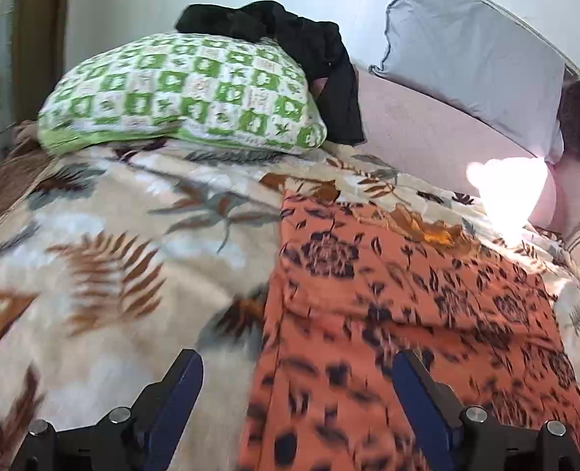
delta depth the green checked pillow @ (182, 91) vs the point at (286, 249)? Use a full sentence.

The distance from the camera to the green checked pillow @ (182, 91) exceeds that to the point at (286, 249) by 0.081 m.

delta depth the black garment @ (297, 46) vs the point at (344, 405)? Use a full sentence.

The distance from the camera to the black garment @ (297, 46) exceeds that to the point at (344, 405) by 0.345 m.

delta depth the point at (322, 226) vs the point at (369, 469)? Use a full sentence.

The distance from the camera to the point at (322, 226) exceeds that to the point at (369, 469) by 0.217 m.

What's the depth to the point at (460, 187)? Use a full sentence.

From the lens, the point at (460, 187) is about 0.621 m away.

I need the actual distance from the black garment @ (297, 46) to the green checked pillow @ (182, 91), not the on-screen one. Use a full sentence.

distance from the black garment @ (297, 46) to the green checked pillow @ (182, 91) is roughly 0.281 m

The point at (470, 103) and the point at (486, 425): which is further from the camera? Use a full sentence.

Between the point at (486, 425) and the point at (470, 103), the one that lies farther from the camera is the point at (470, 103).

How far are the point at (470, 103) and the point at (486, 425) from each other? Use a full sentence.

The point at (470, 103) and the point at (486, 425) are 0.821 m apart.

